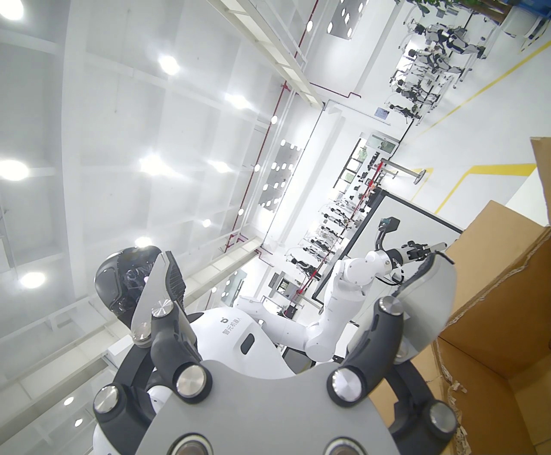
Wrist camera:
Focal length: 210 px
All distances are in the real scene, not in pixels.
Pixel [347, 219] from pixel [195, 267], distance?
About 4.0 metres
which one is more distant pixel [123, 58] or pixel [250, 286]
Pixel [250, 286]
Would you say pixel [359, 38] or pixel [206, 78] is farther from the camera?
Pixel [359, 38]
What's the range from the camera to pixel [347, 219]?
About 5.5 metres
